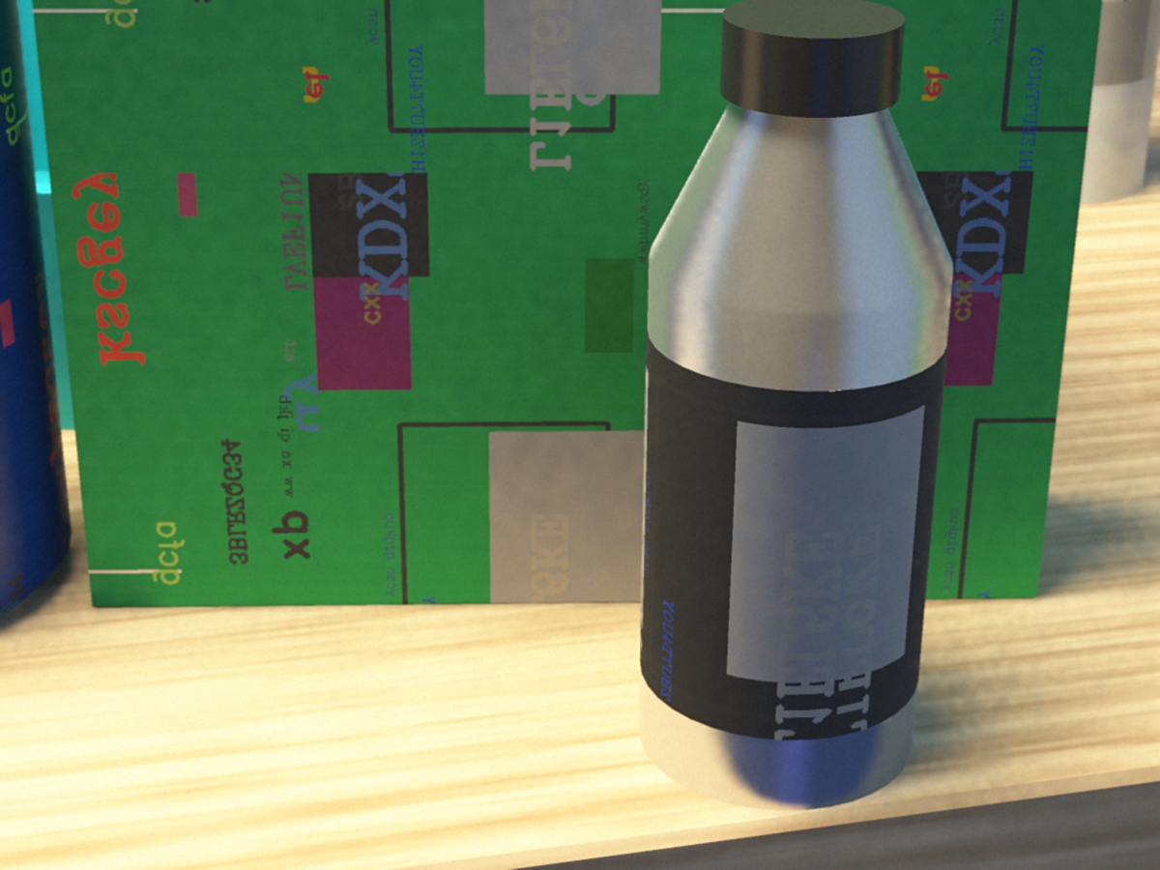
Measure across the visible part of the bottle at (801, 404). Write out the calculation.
True span ~ 5.1 cm
Opposite edges: (646, 400), (940, 408)
Apparent span = sqrt((940 - 646)**2 + (408 - 400)**2) = 294 px
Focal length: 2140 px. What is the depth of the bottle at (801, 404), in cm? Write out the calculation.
Distance from the camera = focal length * true span / apparent span = 2140 * 5.1 / 294 = 37.1 cm
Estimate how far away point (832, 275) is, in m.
0.35
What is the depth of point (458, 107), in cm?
40.9
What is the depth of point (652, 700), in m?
0.40
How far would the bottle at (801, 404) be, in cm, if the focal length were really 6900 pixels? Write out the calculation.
Distance from the camera = focal length * true span / apparent span = 6900 * 5.1 / 294 = 119.7 cm
